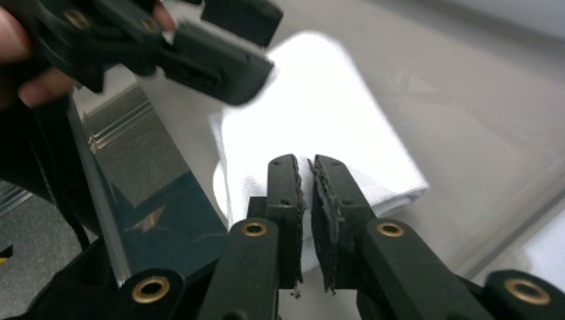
From where the picture was taken, point [497, 232] is about 11.7 cm away.
Comparing point [132, 6] and point [397, 114], the more distant object is point [397, 114].
From the viewpoint of this photo, point [292, 232] is 7.5 cm away.
Comparing point [194, 105] and point [348, 150], the smaller distance from the camera belongs to point [348, 150].
Point [526, 121] appears at a camera distance of 13.9 cm.
